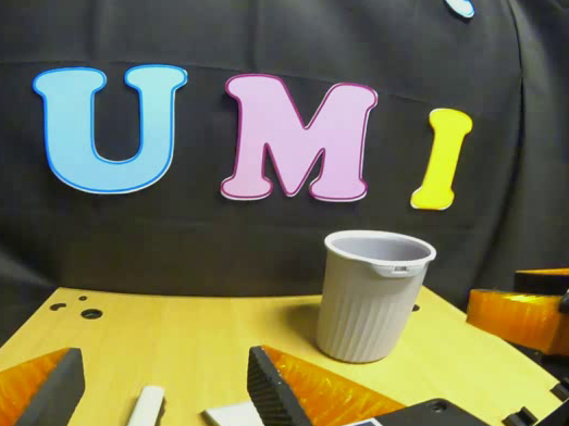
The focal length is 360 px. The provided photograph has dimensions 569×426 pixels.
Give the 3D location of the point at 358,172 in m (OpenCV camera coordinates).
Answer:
(0.175, -0.102, 0.793)

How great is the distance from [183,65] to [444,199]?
73.6cm

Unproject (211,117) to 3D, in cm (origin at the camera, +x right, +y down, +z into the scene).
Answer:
(-14.1, -22.0, 67.4)

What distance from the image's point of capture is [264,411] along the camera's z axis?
0.429ft

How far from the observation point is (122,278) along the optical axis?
736 mm

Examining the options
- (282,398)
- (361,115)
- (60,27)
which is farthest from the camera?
(361,115)

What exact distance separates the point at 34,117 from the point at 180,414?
0.69 m

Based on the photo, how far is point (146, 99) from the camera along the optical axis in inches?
24.15

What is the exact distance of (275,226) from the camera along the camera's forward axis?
79.0 cm

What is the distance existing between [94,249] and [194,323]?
297 mm

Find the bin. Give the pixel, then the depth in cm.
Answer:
(370,293), 55.9 cm

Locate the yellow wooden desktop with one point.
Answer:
(172, 331)

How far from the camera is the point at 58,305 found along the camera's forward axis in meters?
0.64

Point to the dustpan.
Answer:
(238,425)

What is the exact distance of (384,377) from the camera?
55.5 cm

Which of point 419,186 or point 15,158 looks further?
point 419,186

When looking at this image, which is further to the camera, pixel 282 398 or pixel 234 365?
pixel 234 365

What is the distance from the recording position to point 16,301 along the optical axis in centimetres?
66.7

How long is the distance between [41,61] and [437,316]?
3.705ft

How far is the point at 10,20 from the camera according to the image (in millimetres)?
457
